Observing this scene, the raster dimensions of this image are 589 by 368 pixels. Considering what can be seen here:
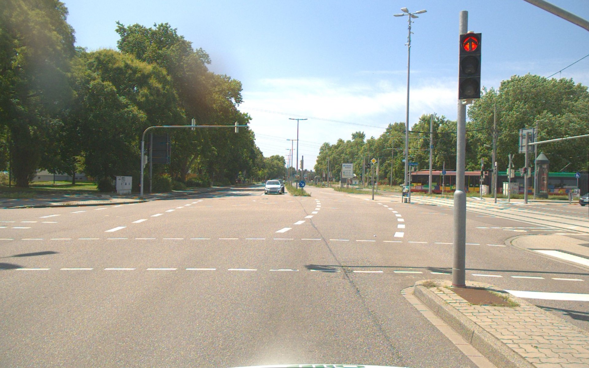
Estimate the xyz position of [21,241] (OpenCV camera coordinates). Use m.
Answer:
(-6.62, 1.38, 11.80)

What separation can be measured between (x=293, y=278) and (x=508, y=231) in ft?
38.5

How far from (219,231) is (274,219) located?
15.4ft

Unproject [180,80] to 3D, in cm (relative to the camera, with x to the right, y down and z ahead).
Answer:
(-1173, -948, 4901)

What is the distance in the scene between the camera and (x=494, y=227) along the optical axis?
18323 mm

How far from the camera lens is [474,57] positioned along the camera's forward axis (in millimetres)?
6300

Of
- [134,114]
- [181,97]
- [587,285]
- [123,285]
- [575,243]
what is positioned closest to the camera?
[123,285]

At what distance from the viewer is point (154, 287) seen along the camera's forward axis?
6881 millimetres

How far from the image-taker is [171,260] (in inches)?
364

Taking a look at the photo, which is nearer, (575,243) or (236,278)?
(236,278)

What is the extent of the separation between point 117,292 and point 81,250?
4224 millimetres

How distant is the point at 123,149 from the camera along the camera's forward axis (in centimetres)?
4159

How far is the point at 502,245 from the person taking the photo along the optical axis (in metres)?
12.9

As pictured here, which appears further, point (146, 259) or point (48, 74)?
point (48, 74)

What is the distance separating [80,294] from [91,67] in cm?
3813

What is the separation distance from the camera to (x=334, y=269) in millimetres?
8445

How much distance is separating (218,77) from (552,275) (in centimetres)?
7242

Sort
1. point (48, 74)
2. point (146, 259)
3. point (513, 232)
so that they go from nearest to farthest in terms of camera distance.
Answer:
point (146, 259), point (513, 232), point (48, 74)

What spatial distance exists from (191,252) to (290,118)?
51960mm

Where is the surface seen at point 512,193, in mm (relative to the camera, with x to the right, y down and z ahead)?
(25151, 1346, 58534)

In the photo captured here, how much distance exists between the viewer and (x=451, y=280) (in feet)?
23.1

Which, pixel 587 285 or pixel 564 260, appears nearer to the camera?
pixel 587 285

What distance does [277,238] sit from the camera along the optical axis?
12.6m
